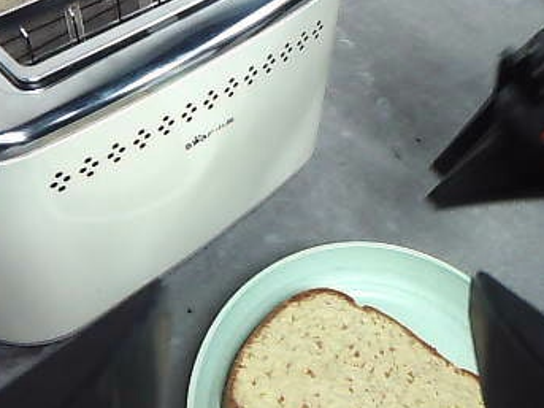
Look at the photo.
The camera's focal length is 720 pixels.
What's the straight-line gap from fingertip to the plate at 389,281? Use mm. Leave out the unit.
349
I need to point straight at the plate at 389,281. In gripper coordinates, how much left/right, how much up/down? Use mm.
42 right, 186 down
